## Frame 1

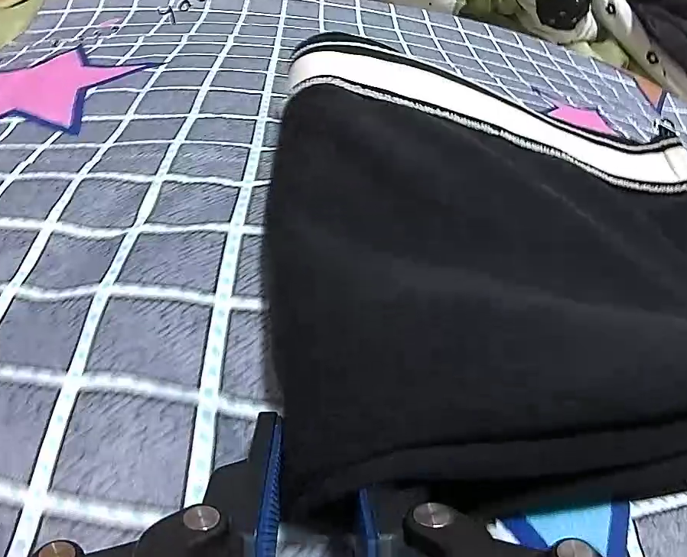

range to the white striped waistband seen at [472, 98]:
0.241 m
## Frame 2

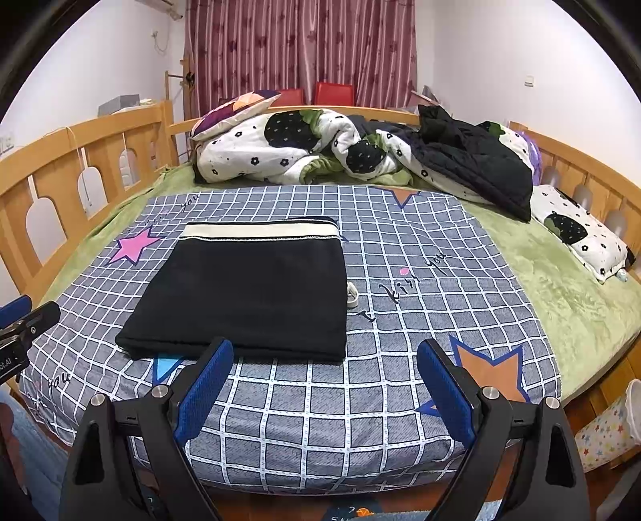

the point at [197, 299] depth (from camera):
0.315 m
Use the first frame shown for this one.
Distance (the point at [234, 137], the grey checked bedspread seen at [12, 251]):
0.132 m
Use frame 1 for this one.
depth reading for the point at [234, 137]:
0.245 m
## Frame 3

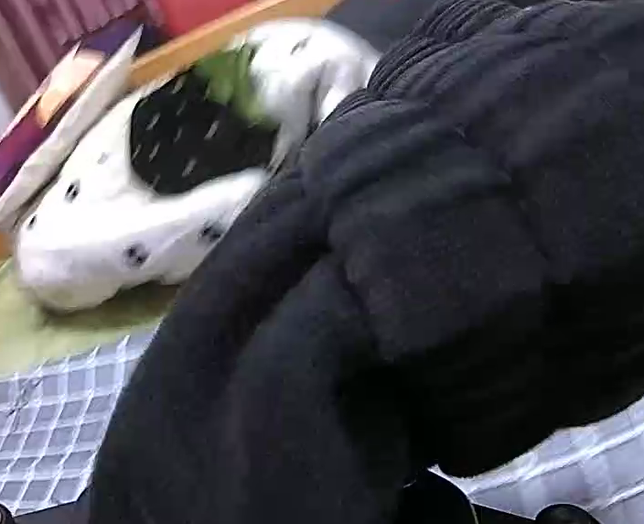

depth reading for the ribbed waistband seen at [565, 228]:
0.066 m
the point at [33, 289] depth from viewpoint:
0.717 m
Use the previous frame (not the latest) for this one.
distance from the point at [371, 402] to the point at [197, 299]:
0.264 m
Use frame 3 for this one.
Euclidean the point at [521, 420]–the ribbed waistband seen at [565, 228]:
0.029 m
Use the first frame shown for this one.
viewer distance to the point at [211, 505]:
0.080 m
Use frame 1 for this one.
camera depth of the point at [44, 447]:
0.102 m
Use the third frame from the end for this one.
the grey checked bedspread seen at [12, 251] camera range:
0.157 m
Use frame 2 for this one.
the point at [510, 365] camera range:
0.259 m
